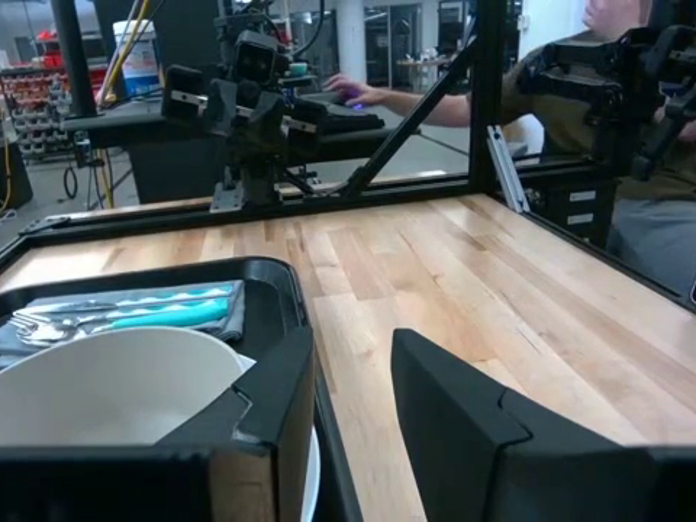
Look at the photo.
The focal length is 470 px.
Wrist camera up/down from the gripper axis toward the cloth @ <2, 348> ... down
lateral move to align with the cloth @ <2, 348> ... left: 29 cm
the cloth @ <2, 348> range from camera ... 42 cm
